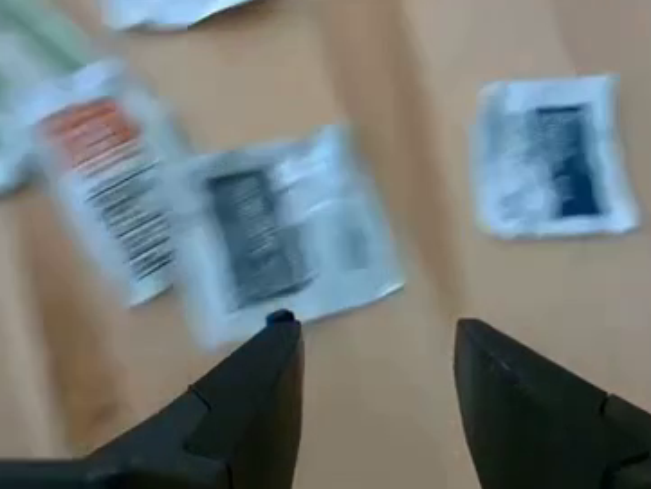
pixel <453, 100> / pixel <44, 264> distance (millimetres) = 124
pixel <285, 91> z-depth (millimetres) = 169
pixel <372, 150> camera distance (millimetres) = 169
